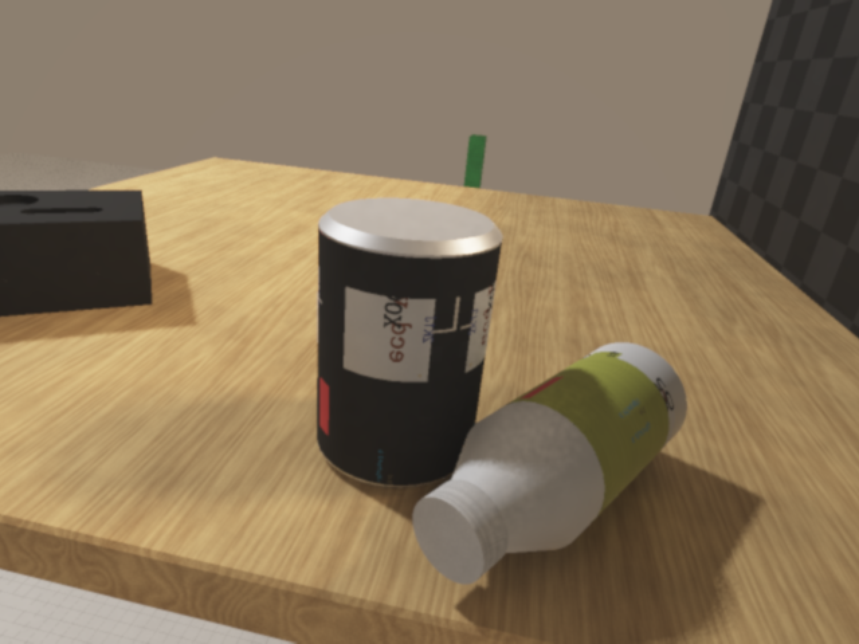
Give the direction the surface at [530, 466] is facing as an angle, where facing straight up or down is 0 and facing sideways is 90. 36°
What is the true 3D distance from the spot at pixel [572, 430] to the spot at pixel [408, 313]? 72 mm
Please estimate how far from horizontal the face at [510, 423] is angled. 29°
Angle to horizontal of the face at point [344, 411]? 90°
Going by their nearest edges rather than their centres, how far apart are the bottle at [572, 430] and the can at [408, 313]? 9 mm
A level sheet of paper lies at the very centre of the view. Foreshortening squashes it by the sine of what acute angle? 24°
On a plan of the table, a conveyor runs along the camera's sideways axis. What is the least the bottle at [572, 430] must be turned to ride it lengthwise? 48°
